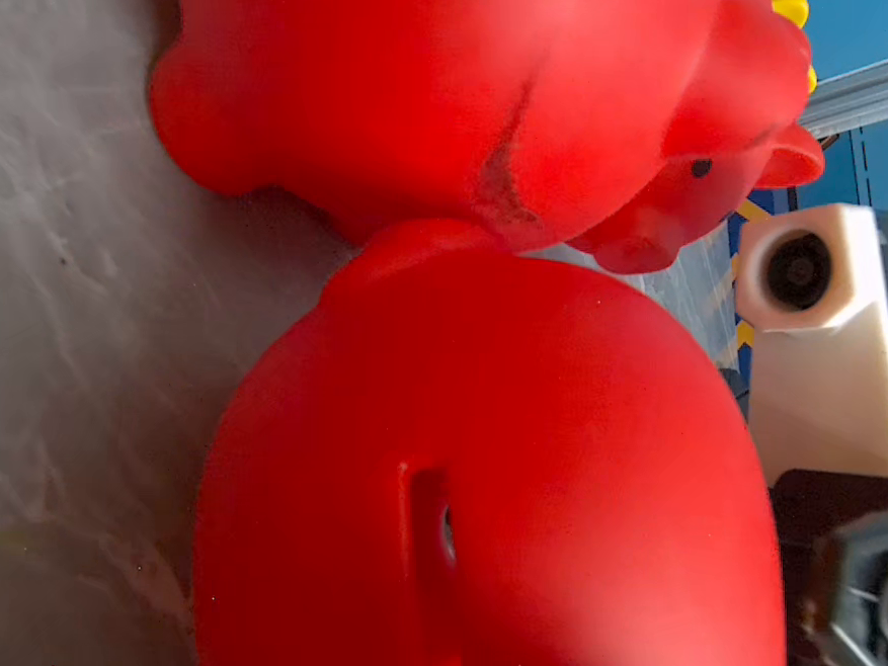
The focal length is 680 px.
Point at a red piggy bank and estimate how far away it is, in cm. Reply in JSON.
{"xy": [485, 34], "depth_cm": 10.3}
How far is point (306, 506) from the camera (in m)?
0.09
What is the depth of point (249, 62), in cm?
11.5
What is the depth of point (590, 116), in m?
0.12
